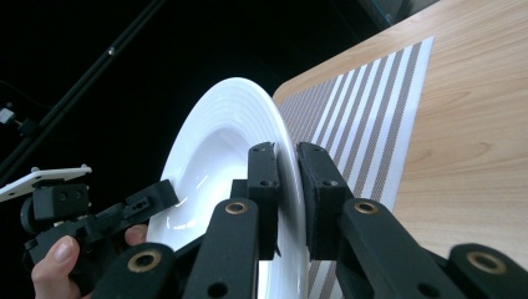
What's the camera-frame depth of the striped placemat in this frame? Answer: Approx. 339 mm
